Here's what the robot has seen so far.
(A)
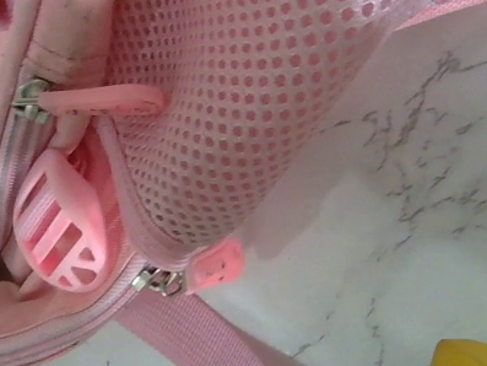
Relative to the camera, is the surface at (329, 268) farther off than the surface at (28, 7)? Yes.
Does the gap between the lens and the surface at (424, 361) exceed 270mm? No.
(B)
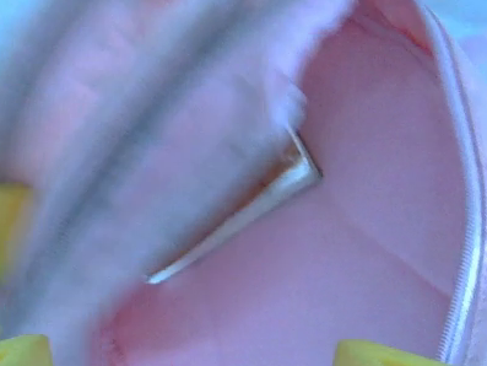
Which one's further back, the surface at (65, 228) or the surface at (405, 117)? Out of the surface at (65, 228) and the surface at (405, 117), the one further from the camera is the surface at (405, 117).
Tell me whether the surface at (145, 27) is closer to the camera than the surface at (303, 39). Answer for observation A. No.
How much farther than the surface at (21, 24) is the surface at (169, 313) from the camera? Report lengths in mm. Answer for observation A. From the viewpoint, the surface at (169, 313) is farther than the surface at (21, 24) by approximately 63mm.
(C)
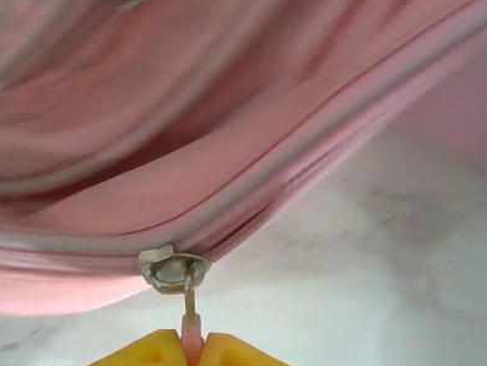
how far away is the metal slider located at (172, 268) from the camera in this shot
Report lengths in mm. The depth at the metal slider located at (172, 268) is 115mm.
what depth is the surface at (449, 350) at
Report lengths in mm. Relative to the camera, the surface at (449, 350) sits at a depth of 159mm.
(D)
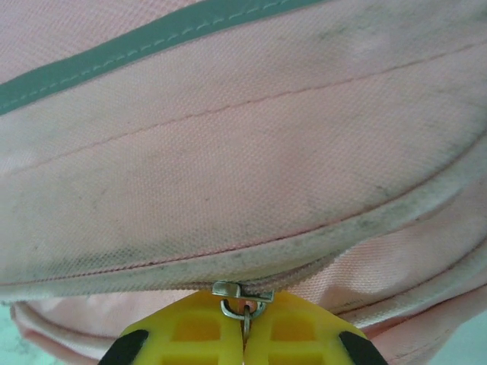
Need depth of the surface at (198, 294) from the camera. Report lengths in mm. From the viewpoint of this photo, the surface at (198, 294) is 82mm away.
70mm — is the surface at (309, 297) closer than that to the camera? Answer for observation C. No.
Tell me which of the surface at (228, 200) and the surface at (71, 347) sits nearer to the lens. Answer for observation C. Of the surface at (228, 200) and the surface at (71, 347), the one in front from the camera's view is the surface at (228, 200).
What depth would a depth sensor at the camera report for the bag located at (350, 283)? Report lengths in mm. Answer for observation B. The camera's distance to the bag located at (350, 283) comes out to 280mm.
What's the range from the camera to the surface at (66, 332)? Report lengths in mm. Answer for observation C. The surface at (66, 332) appears at a camera distance of 180mm.
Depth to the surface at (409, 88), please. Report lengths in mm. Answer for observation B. The camera is separated from the surface at (409, 88) by 277mm.
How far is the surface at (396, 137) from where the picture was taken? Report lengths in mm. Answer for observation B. The picture puts the surface at (396, 137) at a depth of 279mm.
